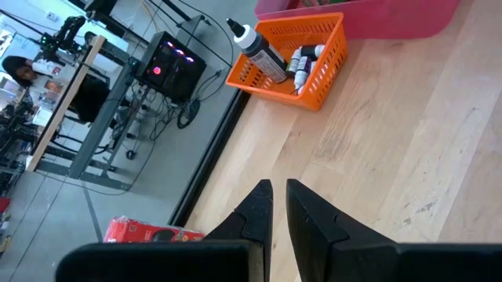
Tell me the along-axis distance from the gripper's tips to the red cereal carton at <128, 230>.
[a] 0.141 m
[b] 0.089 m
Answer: a
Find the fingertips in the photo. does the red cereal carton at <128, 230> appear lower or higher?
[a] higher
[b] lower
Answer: b
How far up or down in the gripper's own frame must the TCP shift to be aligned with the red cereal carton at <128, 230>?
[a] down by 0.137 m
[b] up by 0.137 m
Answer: a
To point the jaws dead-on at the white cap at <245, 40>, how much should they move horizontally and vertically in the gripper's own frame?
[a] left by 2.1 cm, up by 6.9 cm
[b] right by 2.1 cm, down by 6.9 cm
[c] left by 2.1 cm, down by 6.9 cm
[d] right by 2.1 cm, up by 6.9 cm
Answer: a
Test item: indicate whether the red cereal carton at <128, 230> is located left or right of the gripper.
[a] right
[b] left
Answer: b
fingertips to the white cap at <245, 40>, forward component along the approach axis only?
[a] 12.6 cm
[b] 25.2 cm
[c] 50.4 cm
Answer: b
